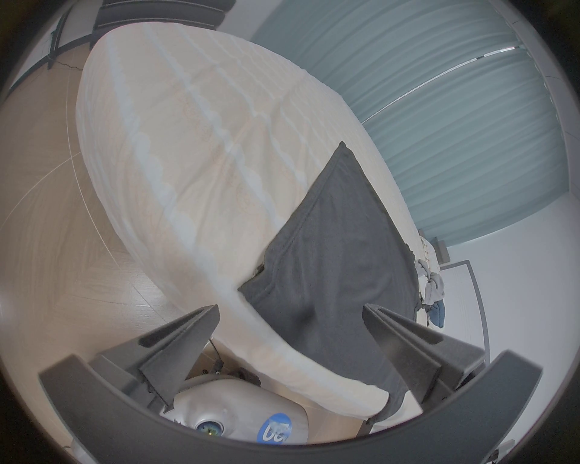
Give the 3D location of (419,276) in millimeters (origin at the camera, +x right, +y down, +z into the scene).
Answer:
(572, 197, 548)

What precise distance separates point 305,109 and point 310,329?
414 mm

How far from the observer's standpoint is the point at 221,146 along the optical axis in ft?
0.414

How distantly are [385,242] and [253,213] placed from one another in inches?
11.86

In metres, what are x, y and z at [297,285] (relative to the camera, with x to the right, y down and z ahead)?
(0.008, 0.048, 0.136)

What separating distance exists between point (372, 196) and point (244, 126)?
12.36 inches

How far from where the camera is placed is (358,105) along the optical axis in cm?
112.2

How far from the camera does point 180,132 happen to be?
0.103m

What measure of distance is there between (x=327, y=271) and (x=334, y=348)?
86mm

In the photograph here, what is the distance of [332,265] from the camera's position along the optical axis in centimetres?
17.5

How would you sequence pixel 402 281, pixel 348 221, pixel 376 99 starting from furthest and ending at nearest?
pixel 376 99 → pixel 402 281 → pixel 348 221

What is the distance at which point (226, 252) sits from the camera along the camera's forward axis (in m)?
0.109

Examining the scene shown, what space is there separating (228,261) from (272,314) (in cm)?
5.5

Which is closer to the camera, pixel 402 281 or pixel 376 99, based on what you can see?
pixel 402 281

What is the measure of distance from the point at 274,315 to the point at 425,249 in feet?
5.464

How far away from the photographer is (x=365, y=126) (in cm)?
121.5

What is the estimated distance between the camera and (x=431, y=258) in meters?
1.057

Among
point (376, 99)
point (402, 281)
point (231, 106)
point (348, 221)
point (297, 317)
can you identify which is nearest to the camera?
point (297, 317)

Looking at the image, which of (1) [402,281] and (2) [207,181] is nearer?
(2) [207,181]

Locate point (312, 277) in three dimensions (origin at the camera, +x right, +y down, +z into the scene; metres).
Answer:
(0.023, 0.045, 0.151)

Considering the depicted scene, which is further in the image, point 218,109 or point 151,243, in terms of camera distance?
point 218,109

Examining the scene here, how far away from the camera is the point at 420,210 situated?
1344 mm

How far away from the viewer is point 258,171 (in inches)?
5.75
